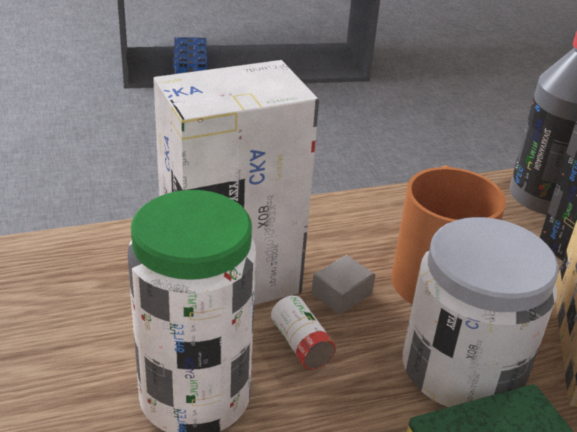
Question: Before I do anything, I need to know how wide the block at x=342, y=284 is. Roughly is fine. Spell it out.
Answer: four centimetres

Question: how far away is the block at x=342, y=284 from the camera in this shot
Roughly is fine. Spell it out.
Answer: fifty-eight centimetres

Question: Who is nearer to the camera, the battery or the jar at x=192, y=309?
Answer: the jar

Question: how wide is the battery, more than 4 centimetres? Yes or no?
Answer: no

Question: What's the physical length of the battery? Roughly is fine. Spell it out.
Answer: five centimetres

